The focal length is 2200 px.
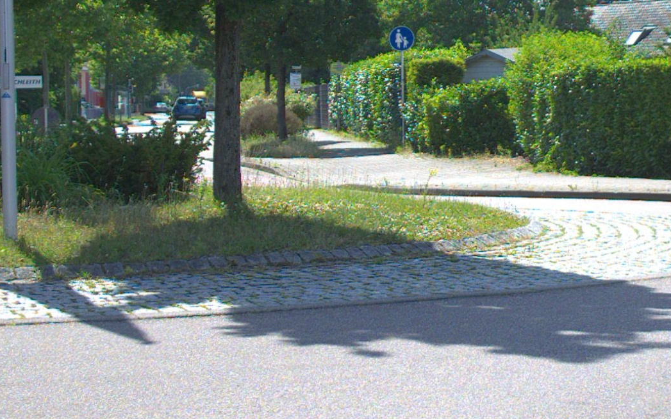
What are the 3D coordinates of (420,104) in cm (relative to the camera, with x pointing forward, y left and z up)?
(5134, -200, 245)

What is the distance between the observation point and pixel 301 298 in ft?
49.2

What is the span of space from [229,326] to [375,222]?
18.3ft

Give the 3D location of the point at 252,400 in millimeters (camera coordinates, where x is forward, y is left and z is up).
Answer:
(10693, 401, -918)

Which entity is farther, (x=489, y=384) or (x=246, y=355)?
(x=246, y=355)

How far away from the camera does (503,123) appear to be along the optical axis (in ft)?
158

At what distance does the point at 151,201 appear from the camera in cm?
2043

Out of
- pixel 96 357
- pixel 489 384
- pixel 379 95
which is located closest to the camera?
pixel 489 384

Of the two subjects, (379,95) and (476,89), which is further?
(379,95)

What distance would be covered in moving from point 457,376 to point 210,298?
11.9ft

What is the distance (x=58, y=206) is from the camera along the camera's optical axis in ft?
64.6

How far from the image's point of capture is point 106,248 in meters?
17.0

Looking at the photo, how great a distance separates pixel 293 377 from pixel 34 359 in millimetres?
1622

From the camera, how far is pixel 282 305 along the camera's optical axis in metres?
14.5

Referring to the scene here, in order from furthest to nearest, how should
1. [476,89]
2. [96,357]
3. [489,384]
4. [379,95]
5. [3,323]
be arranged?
[379,95]
[476,89]
[3,323]
[96,357]
[489,384]

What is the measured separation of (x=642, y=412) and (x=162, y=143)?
10916mm

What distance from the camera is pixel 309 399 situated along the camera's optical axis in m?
10.8

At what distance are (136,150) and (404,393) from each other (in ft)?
34.2

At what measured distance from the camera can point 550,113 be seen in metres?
44.0

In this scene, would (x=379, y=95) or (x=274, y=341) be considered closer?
(x=274, y=341)

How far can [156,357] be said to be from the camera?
12.3 m

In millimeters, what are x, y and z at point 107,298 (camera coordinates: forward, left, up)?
(14931, 1540, -598)

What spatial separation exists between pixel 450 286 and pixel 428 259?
1865 mm
